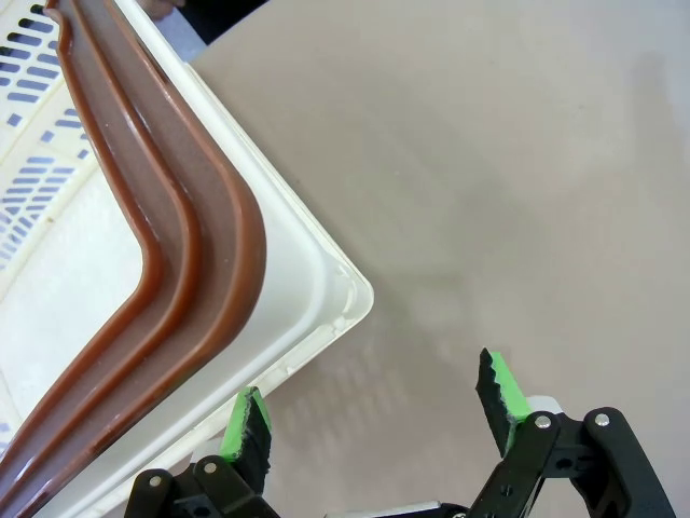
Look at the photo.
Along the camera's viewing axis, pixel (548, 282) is 9 in out.
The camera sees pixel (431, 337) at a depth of 9 in.
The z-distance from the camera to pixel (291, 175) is 10 in.
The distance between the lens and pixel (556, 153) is 9 in.
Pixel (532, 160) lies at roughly 10 in from the camera.
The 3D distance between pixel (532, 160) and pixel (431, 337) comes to 5 in.
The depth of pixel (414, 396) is 9 in.
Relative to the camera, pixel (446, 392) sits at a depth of 9 in.
